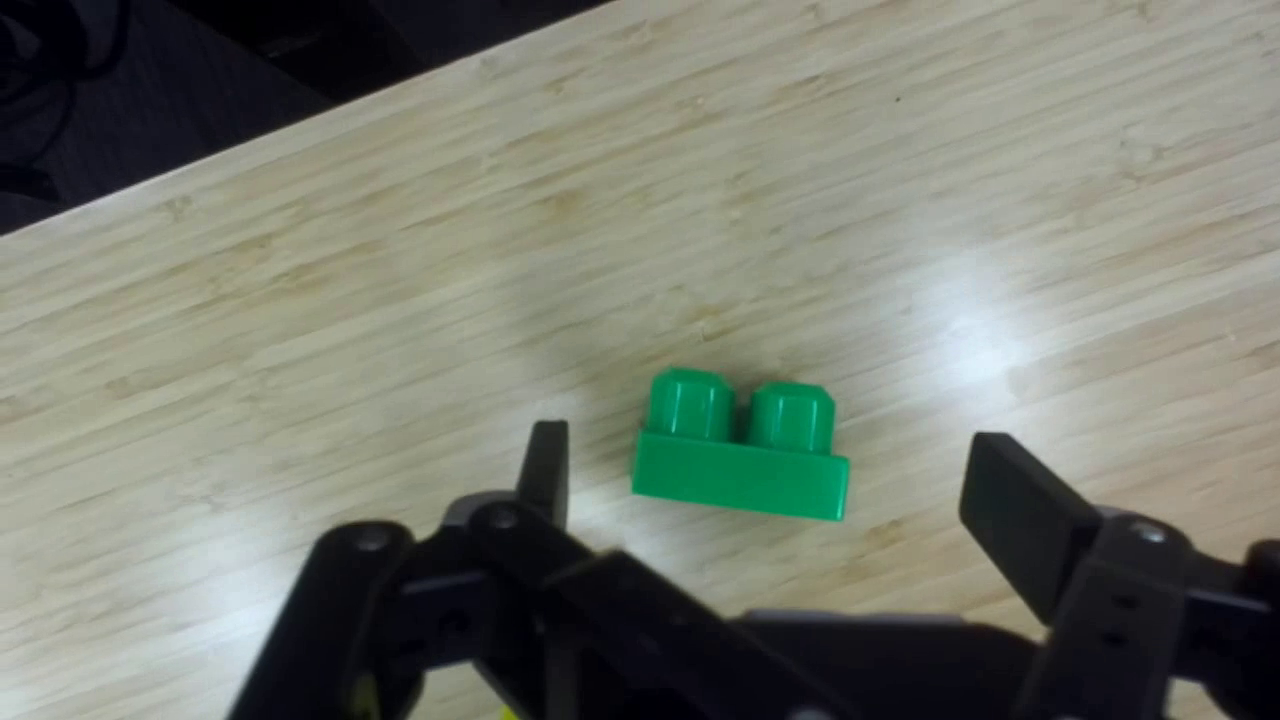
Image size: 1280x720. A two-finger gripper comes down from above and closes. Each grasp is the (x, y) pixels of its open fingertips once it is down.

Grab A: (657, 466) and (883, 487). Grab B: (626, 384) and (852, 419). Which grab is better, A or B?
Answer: B

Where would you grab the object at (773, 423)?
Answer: [[720, 516], [750, 342]]

